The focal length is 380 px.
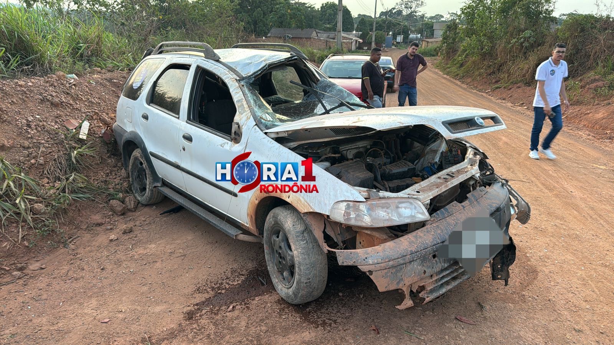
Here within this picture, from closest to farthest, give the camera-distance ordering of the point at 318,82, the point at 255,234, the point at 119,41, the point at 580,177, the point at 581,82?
the point at 255,234 → the point at 318,82 → the point at 580,177 → the point at 119,41 → the point at 581,82

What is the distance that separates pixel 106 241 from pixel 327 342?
2.80m

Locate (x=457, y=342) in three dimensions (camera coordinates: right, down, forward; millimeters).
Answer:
(992, 1126, 2525)

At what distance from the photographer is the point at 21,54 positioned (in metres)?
6.04

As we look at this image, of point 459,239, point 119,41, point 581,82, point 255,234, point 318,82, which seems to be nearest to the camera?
point 459,239

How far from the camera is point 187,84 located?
381 cm

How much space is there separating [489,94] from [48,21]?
1400 cm

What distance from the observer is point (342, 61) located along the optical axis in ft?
31.7

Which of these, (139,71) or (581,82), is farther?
(581,82)

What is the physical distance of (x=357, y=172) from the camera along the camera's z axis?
9.55 ft

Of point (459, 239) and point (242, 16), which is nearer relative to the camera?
point (459, 239)

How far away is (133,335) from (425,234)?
2152 millimetres

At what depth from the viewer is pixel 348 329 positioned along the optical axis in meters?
2.69

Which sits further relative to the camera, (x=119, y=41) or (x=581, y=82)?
(x=581, y=82)

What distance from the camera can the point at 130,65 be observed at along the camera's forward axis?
846 cm

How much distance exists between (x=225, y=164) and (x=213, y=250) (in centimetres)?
108

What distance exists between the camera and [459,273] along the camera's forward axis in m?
2.59

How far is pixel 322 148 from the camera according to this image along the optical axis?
321 cm

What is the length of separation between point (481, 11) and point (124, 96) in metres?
18.0

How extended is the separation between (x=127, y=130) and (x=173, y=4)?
12700 mm

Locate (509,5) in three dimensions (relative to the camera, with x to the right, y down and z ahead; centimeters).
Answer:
(836, -690, 1579)

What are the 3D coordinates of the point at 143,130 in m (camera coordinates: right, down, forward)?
(-1.88, -0.48, 4.39)

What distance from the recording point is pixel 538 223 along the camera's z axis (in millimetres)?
4141
